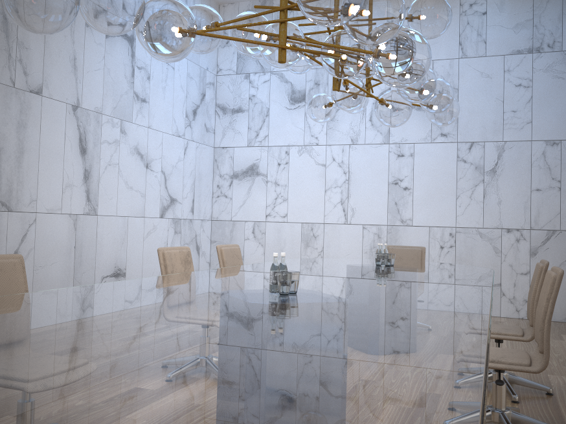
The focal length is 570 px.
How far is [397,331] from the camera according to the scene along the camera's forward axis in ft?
6.70

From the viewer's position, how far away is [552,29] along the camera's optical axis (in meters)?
8.05

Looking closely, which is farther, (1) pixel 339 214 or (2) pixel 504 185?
(1) pixel 339 214

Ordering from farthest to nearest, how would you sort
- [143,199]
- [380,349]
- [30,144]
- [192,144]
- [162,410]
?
[192,144] → [143,199] → [30,144] → [380,349] → [162,410]

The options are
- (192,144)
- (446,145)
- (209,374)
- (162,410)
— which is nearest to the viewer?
(162,410)

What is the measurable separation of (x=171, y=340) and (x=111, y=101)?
600cm

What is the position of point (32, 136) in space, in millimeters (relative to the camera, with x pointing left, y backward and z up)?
(2628, -5979, 787)

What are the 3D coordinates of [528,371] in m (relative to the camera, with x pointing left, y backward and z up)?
(-1.37, -3.24, -0.89)

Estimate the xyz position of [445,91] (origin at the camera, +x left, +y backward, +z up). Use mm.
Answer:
(-1271, -4495, 945)

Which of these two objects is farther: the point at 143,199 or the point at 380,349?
the point at 143,199

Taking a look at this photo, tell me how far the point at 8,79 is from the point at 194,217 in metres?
4.07

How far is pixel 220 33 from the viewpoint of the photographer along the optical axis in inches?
131

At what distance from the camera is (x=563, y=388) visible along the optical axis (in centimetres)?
452

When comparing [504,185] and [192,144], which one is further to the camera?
[192,144]

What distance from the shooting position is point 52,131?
625 centimetres

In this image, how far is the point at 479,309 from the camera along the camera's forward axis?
2.70 m

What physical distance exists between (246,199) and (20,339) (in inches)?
312

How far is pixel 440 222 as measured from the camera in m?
8.50

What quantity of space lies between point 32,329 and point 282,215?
7.57 meters

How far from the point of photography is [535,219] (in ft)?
26.4

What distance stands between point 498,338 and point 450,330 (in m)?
2.39

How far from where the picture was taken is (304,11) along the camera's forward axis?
2297 mm

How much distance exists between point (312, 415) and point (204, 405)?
0.70ft
